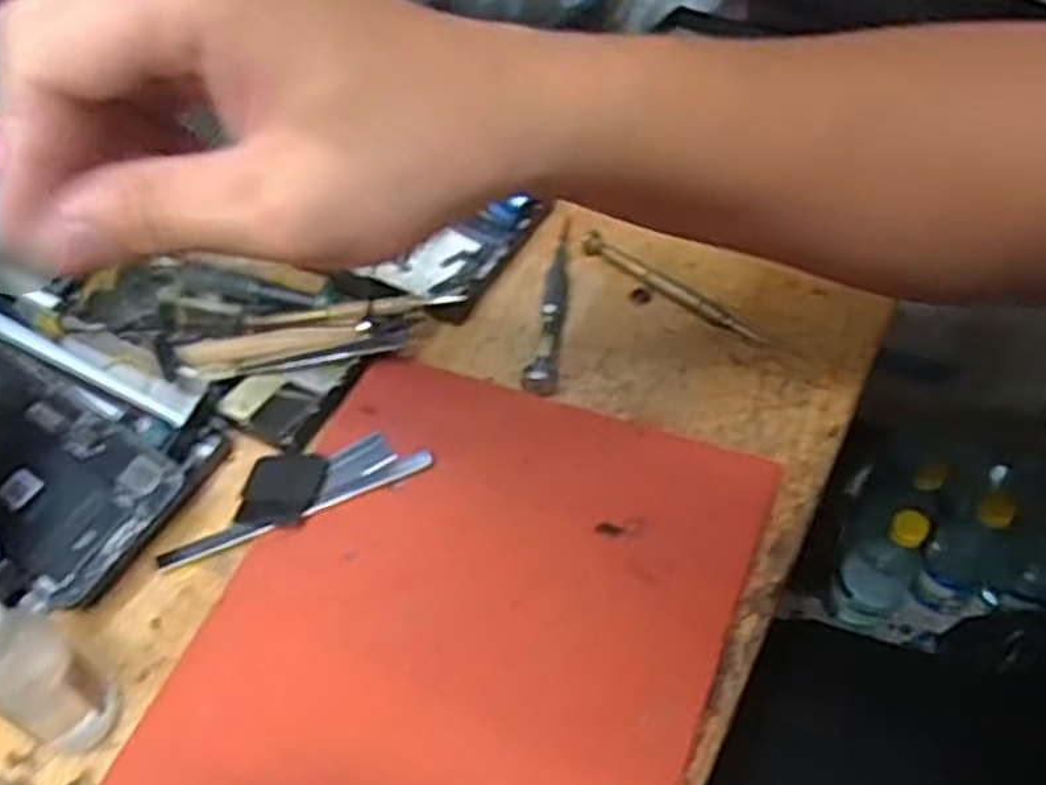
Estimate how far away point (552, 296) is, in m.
0.499
